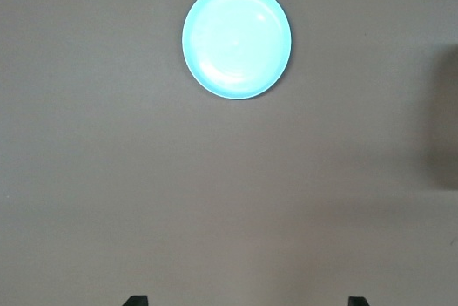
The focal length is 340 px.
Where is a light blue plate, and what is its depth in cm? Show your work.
Position in the image: (236, 40)
Opposite edges: (182, 40), (290, 40)
Size in the image = 290 − 182 = 108 px
Real size ≈ 18.4 cm
Depth = focal length × real size ÷ size in the image = 340 × 18.4 ÷ 108 = 57.9 cm
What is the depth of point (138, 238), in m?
0.675
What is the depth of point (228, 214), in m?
0.656
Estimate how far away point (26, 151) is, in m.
0.642
